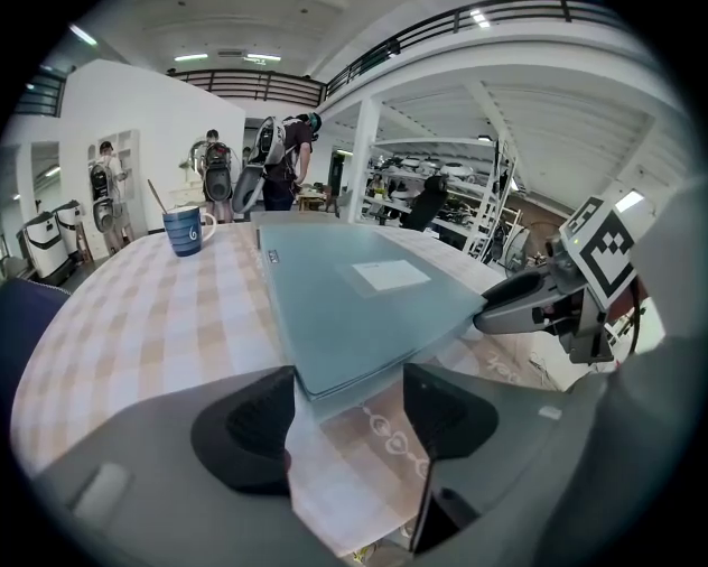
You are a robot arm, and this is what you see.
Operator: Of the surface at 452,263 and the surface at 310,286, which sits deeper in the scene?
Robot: the surface at 452,263
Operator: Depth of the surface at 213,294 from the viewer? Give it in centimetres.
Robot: about 19.3 cm
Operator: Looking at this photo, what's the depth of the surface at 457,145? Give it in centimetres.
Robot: about 126.4 cm
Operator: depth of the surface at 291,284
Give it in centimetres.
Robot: about 11.8 cm
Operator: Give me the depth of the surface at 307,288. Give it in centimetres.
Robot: about 11.7 cm
